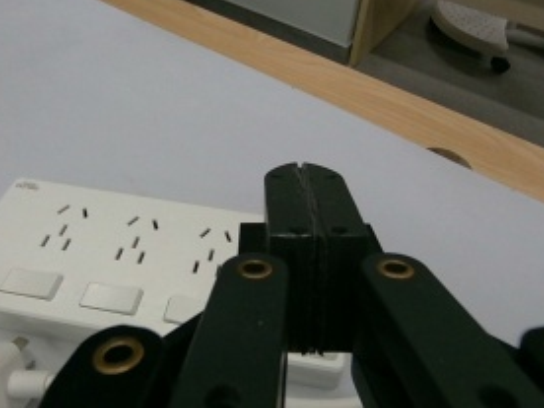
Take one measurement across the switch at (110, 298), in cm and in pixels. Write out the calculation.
True span ≈ 2.9 cm
Endpoints: (84, 296), (139, 301)
Span in pixels = √((139 − 84)² + (301 − 296)²) = 55 px
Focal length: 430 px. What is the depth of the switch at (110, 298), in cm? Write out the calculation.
Depth = focal length × true span / span in pixels = 430 × 2.9 / 55 = 22.7 cm
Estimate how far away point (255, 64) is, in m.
0.459
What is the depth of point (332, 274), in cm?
7.9
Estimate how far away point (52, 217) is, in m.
0.252
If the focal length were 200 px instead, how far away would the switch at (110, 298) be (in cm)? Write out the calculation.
Depth = focal length × true span / span in pixels = 200 × 2.9 / 55 = 10.5 cm
